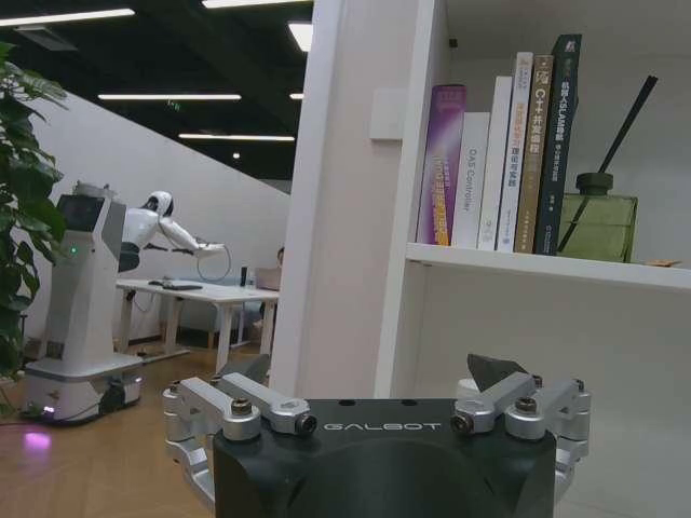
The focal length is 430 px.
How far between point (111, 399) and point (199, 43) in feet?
12.772

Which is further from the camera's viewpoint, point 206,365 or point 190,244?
point 206,365

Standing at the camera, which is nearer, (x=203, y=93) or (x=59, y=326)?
(x=59, y=326)

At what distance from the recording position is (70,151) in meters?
3.326

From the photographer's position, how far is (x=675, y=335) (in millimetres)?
591

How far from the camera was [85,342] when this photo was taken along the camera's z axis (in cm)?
227.9

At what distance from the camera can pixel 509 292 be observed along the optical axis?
25.84 inches

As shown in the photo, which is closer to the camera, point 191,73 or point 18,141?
point 18,141

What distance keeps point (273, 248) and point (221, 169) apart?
4.783 ft

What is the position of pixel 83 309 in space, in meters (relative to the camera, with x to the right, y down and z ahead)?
(-1.389, 0.241, 2.267)

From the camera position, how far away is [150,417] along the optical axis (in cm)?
248.7

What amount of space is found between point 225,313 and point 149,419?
0.814 m

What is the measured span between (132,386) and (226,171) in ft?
10.096

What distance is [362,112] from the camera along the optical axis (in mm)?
749

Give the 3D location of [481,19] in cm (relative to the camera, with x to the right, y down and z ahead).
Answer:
(18.9, -33.6, 58.1)

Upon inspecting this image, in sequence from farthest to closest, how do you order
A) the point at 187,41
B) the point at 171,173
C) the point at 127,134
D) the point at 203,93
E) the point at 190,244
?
1. the point at 203,93
2. the point at 187,41
3. the point at 171,173
4. the point at 127,134
5. the point at 190,244

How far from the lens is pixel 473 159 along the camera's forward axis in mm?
508

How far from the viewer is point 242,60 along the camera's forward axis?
4.944m

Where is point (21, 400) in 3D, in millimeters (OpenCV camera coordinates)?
(-1915, 814, 2522)

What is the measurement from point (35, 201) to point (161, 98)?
5295 mm

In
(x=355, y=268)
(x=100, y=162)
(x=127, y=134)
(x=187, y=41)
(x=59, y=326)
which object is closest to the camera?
(x=355, y=268)

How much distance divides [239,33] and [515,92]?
5.149m

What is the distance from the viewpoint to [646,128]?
0.613 m
